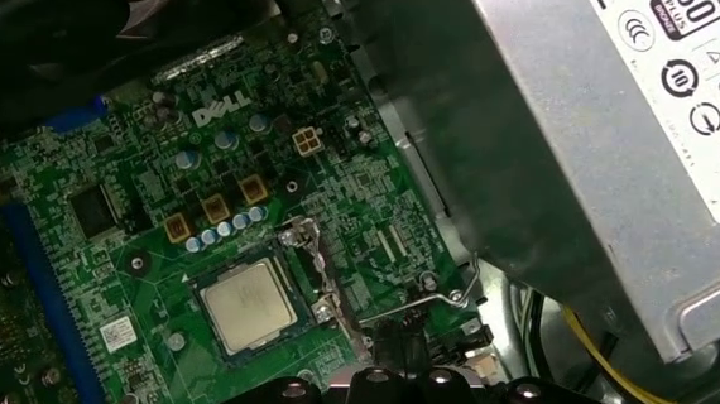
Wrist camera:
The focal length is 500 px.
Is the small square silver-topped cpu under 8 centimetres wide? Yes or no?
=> Yes
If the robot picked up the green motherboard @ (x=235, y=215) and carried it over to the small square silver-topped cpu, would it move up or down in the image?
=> Down
